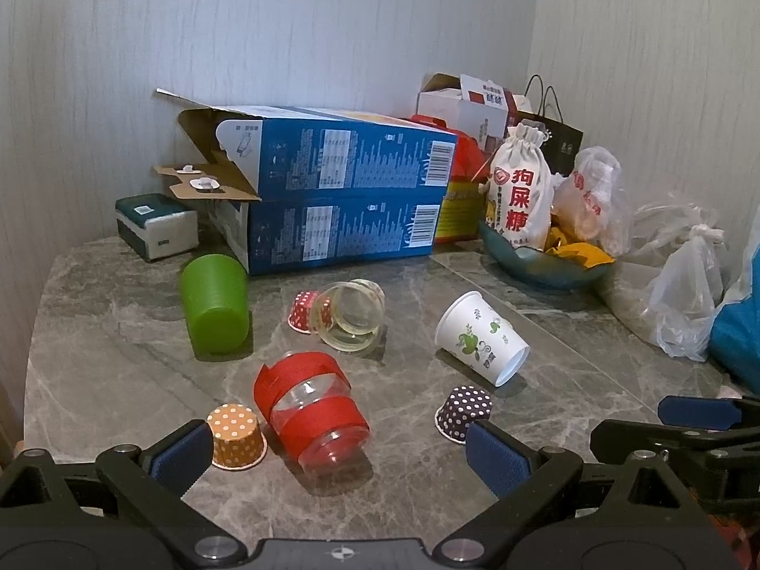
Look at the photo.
Scanning the image column by column from left to right, which do you reach first, the green cup located at column 213, row 282 or the white paper cup located at column 473, row 332? Answer: The green cup.
In the horizontal range covered by the white paper cup located at column 473, row 332 and the green cup located at column 213, row 282, is the white paper cup located at column 473, row 332 at the left or right end? Answer: Right.
